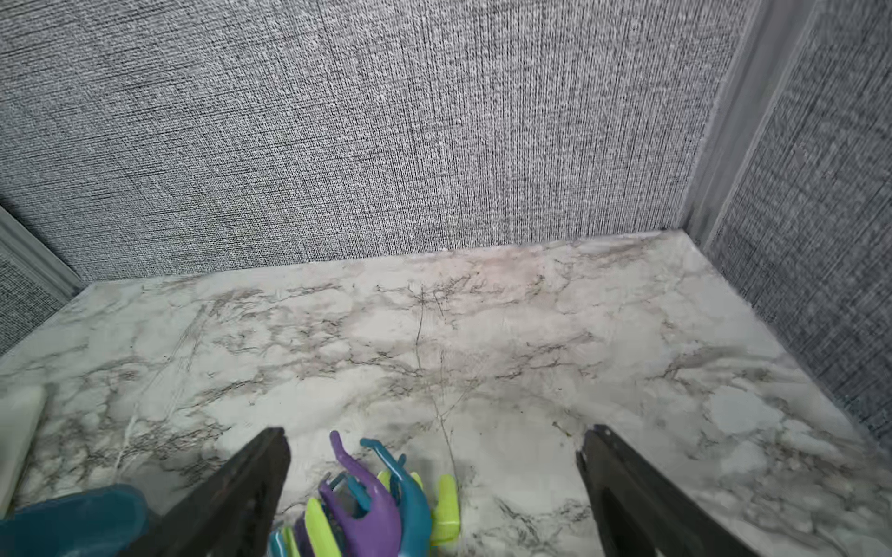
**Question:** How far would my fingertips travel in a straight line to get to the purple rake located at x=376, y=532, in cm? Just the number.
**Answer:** 20.4

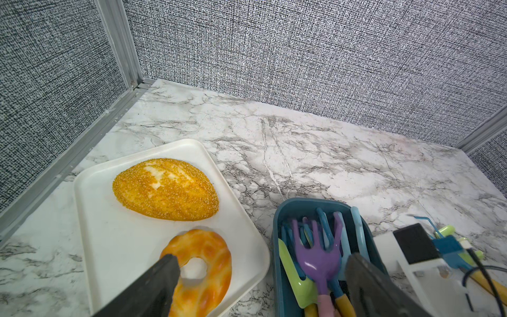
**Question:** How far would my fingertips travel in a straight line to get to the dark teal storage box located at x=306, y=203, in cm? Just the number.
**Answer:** 22.0

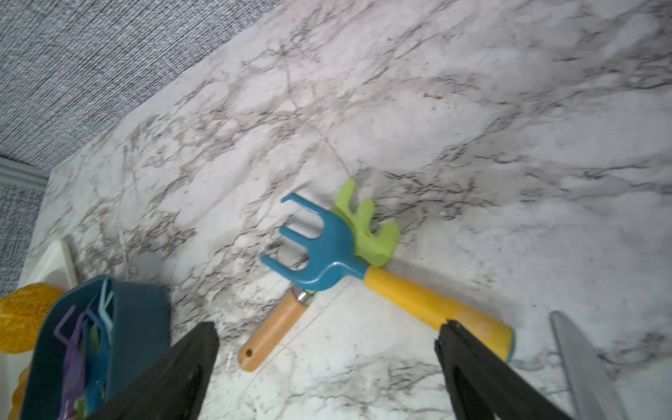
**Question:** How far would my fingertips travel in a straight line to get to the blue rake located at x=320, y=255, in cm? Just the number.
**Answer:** 11.8

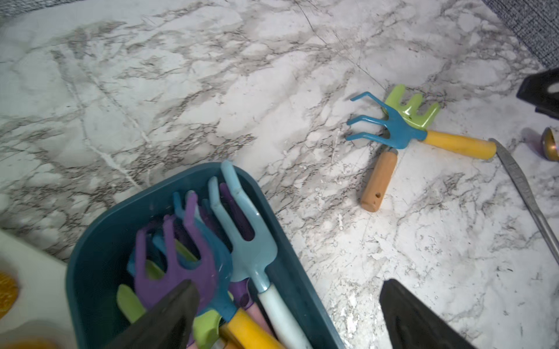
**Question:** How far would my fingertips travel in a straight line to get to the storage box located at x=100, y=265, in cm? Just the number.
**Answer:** 17.6

